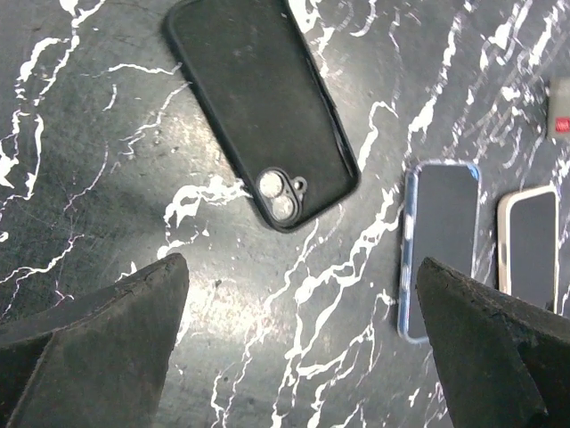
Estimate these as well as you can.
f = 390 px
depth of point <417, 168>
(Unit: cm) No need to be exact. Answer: The depth is 29 cm.
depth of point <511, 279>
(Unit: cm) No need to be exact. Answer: The depth is 35 cm.
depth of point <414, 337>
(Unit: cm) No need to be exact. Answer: The depth is 31 cm.
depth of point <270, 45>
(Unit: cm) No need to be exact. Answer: The depth is 24 cm.
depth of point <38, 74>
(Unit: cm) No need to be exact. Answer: The depth is 20 cm.
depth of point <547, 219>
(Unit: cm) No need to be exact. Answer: The depth is 36 cm.
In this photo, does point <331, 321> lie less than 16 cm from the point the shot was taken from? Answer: No
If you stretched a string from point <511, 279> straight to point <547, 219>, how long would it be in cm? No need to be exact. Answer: About 7 cm apart.
